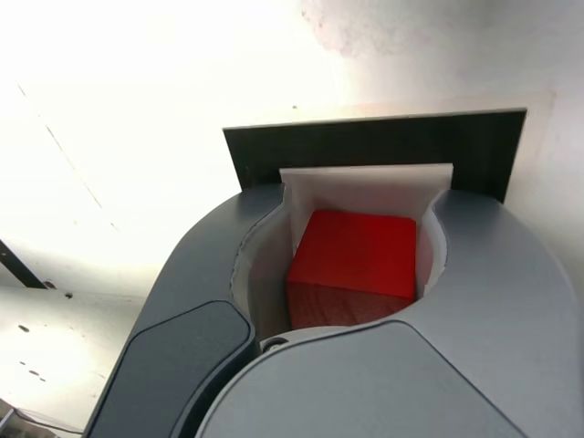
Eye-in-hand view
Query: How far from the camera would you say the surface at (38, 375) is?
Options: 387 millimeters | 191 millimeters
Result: 387 millimeters
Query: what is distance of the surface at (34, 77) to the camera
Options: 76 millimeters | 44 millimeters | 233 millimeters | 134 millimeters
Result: 134 millimeters
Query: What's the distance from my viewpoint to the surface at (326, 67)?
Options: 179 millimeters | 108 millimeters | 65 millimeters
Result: 108 millimeters
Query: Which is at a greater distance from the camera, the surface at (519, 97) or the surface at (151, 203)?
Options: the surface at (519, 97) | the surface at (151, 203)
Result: the surface at (151, 203)
